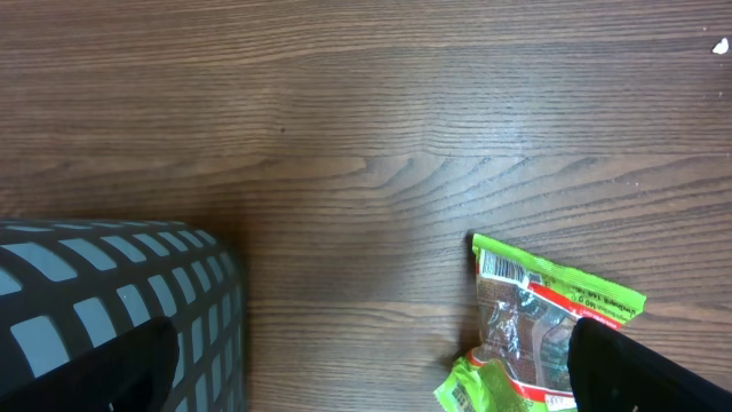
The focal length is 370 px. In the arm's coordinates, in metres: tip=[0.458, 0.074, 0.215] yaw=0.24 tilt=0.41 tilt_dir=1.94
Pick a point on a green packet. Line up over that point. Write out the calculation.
Green packet: at (509, 377)
Spot straight below the gripper: (381, 234)
Gap right in the image ≈ 0.095 m
Gap up in the image ≈ -0.096 m
Image right, in the arm's axes = (cos(yaw), sin(yaw)) = (cos(0.24), sin(0.24)) = (0.971, 0.238)
Image up, in the arm's axes = (-sin(yaw), cos(yaw)) = (-0.238, 0.971)
Move = gap right × image right + gap up × image up = 0.095 × (0.971, 0.238) + (-0.096) × (-0.238, 0.971) = (0.115, -0.071) m
Goal = tip + move = (0.458, 0.074) + (0.115, -0.071) = (0.573, 0.003) m
Length of the move = √(0.115² + (-0.071)²) = 0.135 m
Already lined up (within 0.02 m)? 0.135 ≥ 0.02, so no
